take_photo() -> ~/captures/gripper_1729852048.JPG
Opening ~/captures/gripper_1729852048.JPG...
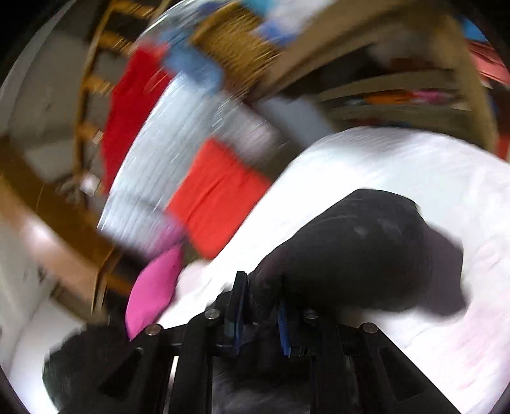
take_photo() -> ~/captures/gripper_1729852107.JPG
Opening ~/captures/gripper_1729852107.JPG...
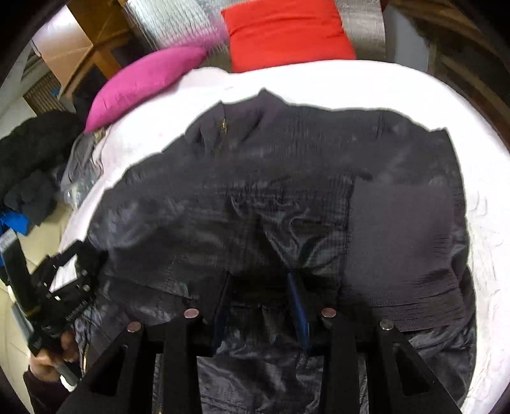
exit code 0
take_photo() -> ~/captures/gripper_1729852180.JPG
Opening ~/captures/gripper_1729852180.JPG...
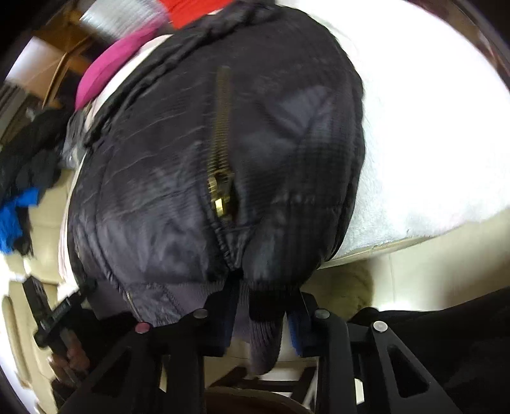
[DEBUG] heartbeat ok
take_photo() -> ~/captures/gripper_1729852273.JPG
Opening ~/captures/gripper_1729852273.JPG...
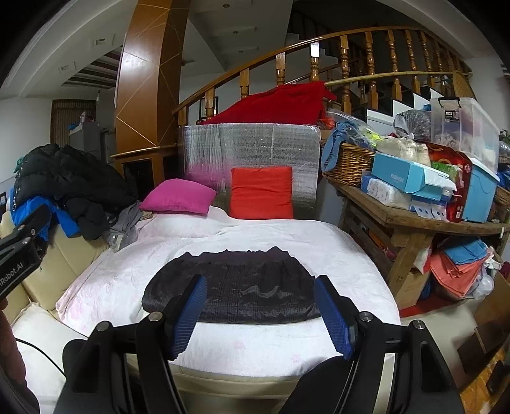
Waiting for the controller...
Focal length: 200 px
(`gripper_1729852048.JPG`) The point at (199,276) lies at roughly 0.622 metres from the camera.
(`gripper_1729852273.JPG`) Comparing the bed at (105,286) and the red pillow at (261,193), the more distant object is the red pillow.
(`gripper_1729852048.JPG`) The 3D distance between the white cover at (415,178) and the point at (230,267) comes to 0.460 metres.
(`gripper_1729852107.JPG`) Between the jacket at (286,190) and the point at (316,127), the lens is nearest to the jacket at (286,190).
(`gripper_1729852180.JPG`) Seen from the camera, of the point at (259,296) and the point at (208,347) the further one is the point at (259,296).
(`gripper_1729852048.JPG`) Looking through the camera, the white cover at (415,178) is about 0.192 metres away.
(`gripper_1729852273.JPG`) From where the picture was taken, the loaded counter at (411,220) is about 0.537 metres away.
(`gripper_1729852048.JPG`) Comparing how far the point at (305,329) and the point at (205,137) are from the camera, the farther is the point at (205,137).
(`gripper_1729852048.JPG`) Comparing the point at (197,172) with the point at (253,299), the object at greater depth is the point at (197,172).
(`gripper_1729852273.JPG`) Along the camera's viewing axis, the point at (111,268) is 0.634 metres out.
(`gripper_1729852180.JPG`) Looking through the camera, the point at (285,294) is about 0.088 metres away.
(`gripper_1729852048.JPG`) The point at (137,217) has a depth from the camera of 0.841 metres.
